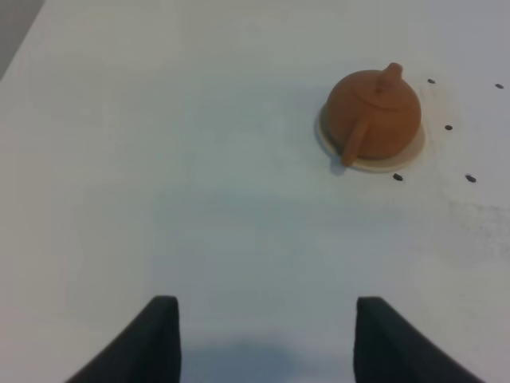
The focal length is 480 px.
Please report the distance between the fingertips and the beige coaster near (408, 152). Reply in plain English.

From the end effector fingertips to the beige coaster near (408, 152) it is 15.1 in.

